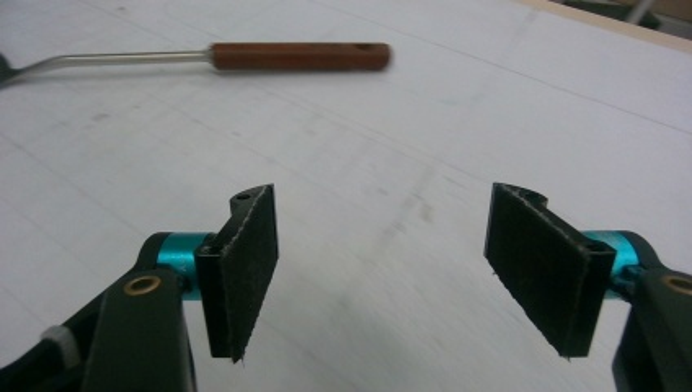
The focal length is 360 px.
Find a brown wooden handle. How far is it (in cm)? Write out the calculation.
Location: (306, 56)
Endpoints: (212, 56), (389, 56)
Apparent size = 389 − 212 = 177 px
Physical size ≈ 12.2 cm
Depth = focal length × physical size ÷ apparent size = 360 × 12.2 ÷ 177 = 24.8 cm
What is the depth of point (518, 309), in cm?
15.3
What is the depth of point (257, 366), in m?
0.133
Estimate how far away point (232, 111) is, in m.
0.223
